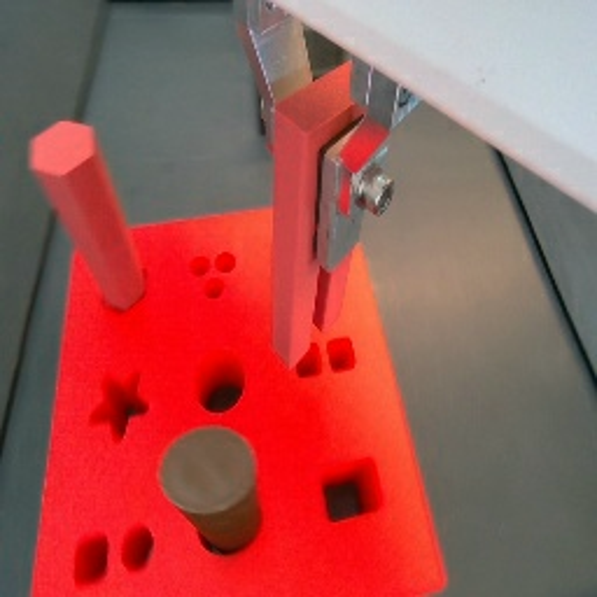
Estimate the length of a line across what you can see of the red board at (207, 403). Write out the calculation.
Physical span ≈ 22.9 cm
Opposite edges: (57, 403), (399, 403)
Span in pixels = 399 - 57 = 342 px
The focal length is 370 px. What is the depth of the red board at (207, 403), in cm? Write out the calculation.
Depth = focal length × physical span / span in pixels = 370 × 22.9 / 342 = 24.8 cm
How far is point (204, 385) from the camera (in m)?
0.27
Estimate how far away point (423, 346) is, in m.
0.33
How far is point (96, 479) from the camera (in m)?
0.22
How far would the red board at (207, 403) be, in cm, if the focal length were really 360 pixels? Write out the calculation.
Depth = focal length × physical span / span in pixels = 360 × 22.9 / 342 = 24.1 cm
